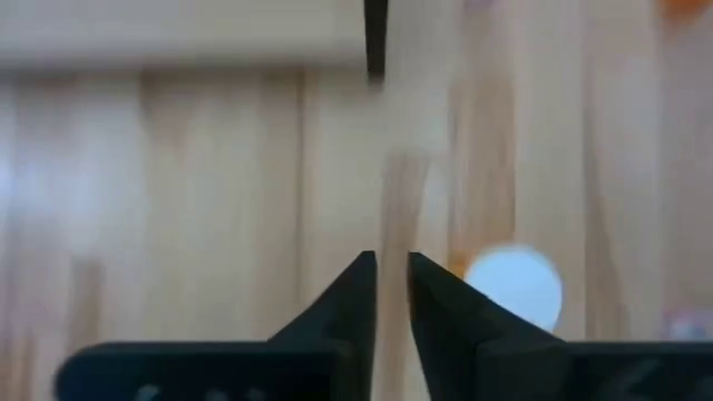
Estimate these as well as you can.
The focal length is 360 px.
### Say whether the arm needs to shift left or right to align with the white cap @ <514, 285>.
right

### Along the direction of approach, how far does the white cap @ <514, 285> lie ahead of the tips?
roughly 54 millimetres

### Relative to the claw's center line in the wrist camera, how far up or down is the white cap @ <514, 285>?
41 millimetres down

